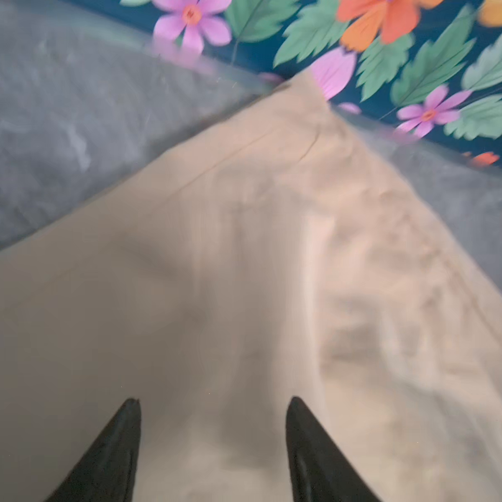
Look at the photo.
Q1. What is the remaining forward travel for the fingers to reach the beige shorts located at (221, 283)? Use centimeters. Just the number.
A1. 7.4

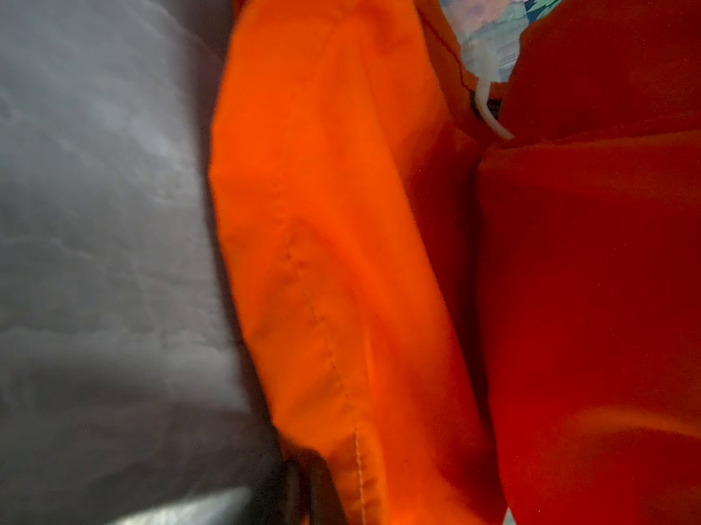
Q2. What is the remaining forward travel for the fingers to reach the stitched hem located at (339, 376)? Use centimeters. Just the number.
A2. 0.5

